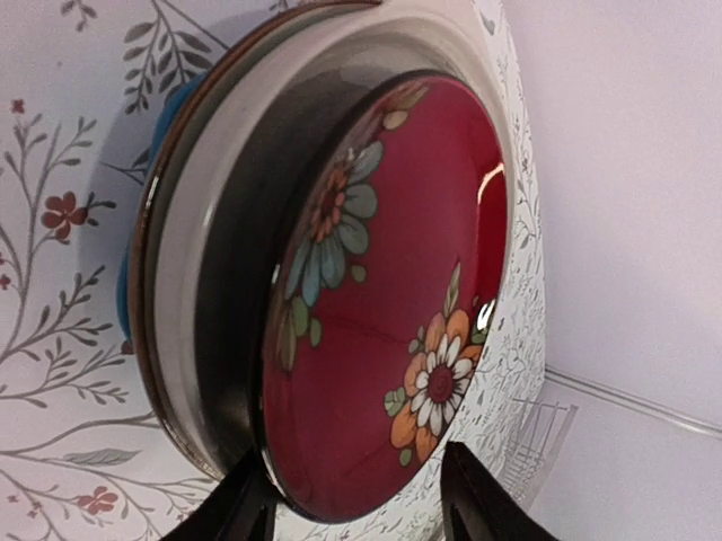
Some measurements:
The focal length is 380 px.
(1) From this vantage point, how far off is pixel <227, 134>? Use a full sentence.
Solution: The distance between the lens and pixel <227, 134> is 6.8 centimeters.
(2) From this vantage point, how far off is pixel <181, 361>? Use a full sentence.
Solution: The distance between the lens and pixel <181, 361> is 6.8 centimeters.
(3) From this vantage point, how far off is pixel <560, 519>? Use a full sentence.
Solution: The distance between the lens and pixel <560, 519> is 69.9 centimeters.
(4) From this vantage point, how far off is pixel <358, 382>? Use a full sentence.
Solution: The distance between the lens and pixel <358, 382> is 11.8 centimeters.
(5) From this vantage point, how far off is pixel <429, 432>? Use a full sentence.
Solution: The distance between the lens and pixel <429, 432> is 16.0 centimeters.
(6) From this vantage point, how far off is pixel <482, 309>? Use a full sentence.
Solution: The distance between the lens and pixel <482, 309> is 18.6 centimeters.
